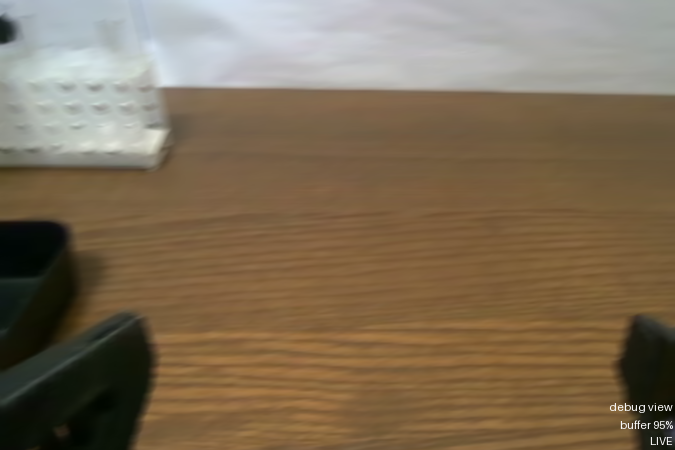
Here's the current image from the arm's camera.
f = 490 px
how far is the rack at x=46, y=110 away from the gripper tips roughly 41.9 cm
